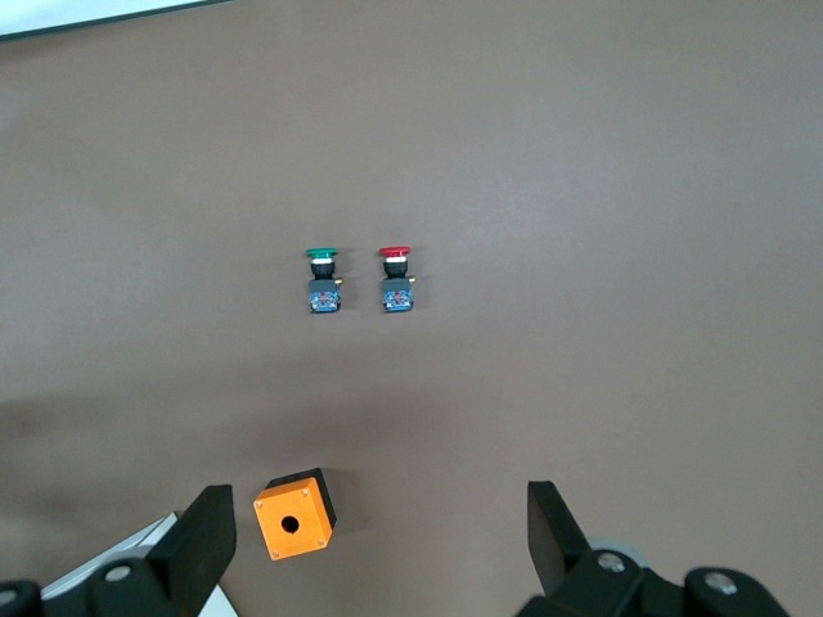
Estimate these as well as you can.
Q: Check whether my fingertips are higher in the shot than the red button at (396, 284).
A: no
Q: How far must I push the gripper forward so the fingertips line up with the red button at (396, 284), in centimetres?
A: around 44.4 centimetres
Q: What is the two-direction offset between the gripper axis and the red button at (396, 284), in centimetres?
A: 0.6 centimetres left, 4.0 centimetres up
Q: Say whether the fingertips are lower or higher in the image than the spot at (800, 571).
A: higher
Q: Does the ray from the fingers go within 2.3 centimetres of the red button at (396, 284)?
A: no
